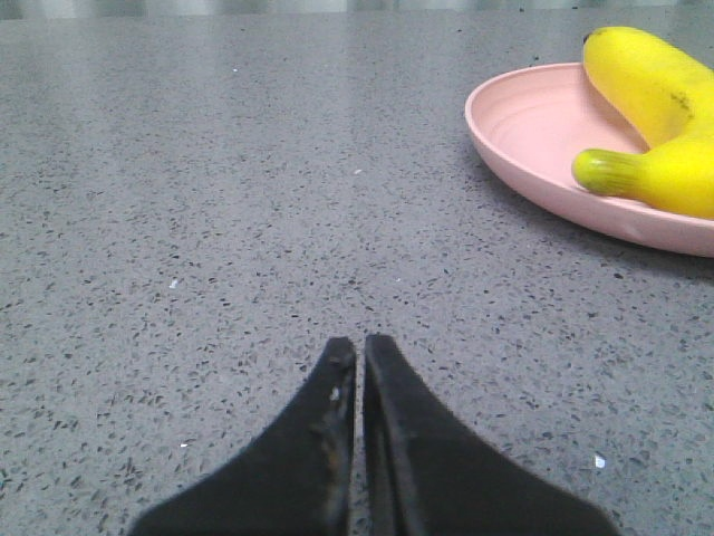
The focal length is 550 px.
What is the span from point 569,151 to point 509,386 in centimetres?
18.1

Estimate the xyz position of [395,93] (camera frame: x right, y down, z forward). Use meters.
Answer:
(0.028, -0.112, 0.404)

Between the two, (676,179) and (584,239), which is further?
(584,239)

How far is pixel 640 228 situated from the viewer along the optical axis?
0.210 metres

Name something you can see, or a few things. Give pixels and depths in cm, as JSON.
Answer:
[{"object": "plate", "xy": [534, 122], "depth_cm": 33.5}, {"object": "banana", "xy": [658, 122], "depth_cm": 27.6}]

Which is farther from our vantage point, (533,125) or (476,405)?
(533,125)

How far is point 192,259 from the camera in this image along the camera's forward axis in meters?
0.229

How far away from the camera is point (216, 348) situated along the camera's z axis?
186 millimetres

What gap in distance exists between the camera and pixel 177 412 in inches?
6.47

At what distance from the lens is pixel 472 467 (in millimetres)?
65

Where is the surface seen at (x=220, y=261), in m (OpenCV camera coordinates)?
(-0.057, 0.007, 0.228)

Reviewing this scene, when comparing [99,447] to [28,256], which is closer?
[99,447]

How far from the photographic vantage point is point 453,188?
280mm

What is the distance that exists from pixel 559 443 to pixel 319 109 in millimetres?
277

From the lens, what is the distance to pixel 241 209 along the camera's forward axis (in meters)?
0.263

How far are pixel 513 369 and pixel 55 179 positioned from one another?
0.246 m

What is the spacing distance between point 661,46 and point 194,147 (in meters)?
0.269

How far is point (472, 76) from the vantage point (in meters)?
0.437
